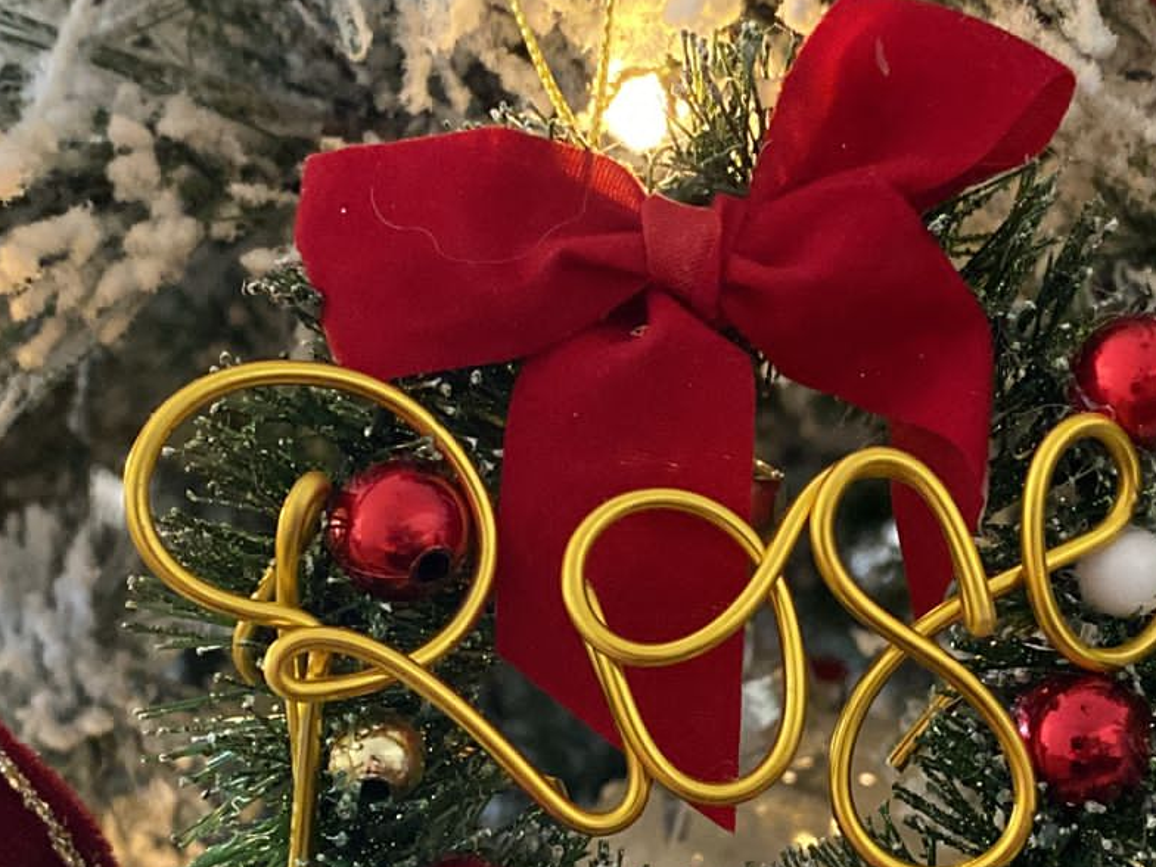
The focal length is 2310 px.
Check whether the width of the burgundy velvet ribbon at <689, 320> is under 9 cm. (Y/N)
Y.
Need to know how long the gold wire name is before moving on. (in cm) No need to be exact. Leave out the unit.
8
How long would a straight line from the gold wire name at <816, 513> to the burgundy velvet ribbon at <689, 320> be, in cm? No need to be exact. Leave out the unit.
2
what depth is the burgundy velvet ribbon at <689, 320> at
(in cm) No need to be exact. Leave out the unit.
19
